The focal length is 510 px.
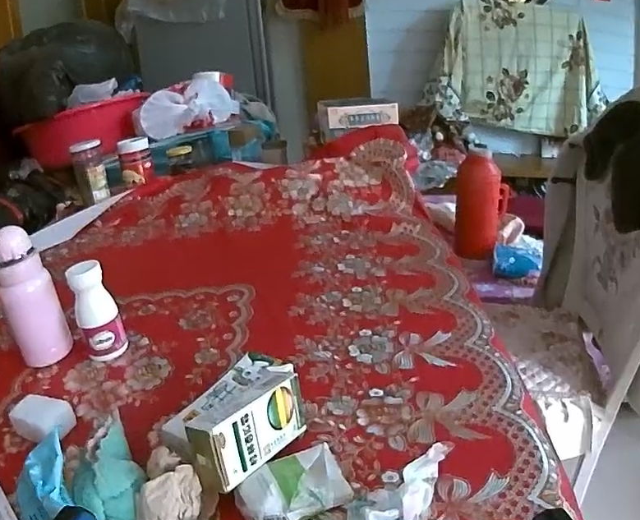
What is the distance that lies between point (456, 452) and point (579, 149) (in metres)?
0.866

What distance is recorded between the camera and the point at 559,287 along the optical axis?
113.6 cm

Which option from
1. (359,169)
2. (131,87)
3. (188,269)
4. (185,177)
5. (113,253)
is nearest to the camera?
(188,269)

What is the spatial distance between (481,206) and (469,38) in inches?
66.33

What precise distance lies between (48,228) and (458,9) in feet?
7.911

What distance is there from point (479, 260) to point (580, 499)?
0.717 meters

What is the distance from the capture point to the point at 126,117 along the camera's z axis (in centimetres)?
144.9

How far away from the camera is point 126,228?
96.1 cm

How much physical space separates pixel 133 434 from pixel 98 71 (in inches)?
51.91

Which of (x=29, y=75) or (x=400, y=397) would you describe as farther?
(x=29, y=75)

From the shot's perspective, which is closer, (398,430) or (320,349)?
(398,430)

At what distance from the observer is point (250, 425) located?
1.118 feet

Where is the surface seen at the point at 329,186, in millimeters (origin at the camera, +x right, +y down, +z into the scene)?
(16, -132, 906)

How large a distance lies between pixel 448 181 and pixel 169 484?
2.369 meters

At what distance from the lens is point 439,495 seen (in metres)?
0.331

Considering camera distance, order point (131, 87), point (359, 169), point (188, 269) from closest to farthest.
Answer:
point (188, 269) < point (359, 169) < point (131, 87)

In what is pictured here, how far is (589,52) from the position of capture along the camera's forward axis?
8.282 feet

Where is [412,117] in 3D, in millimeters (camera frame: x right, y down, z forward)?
(521, -824, 2786)

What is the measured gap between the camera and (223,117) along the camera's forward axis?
1507 millimetres

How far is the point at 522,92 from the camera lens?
2.688 metres

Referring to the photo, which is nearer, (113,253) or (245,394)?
(245,394)

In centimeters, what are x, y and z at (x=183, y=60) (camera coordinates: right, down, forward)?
(-55.4, -86.6, 197.7)

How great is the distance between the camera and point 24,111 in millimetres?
1293
